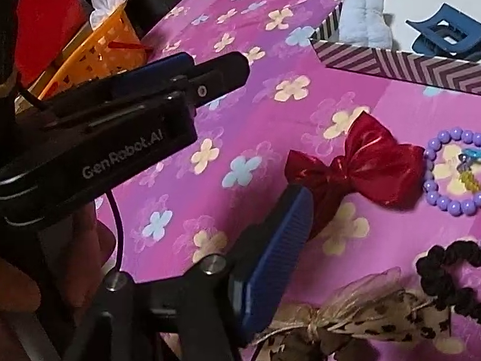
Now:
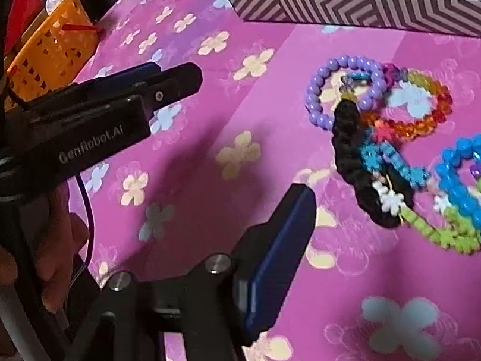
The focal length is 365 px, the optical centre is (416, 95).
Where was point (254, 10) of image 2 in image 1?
[343, 59]
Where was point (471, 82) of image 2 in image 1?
out of view
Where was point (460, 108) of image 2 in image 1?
out of view
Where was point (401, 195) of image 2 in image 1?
out of view
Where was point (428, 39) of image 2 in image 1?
out of view
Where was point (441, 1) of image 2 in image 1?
out of view
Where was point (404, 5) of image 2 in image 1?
out of view
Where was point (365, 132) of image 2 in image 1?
out of view
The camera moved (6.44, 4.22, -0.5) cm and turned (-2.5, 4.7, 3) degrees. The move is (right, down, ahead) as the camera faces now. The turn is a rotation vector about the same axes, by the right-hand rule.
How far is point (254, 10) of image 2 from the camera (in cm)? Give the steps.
In image 1: (343, 59)
Lens distortion: too large to triangulate
Depth by eye ≈ 33.8 cm
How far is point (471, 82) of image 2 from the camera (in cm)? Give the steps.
In image 1: out of view, so can't triangulate
Depth by eye ≈ 24.4 cm
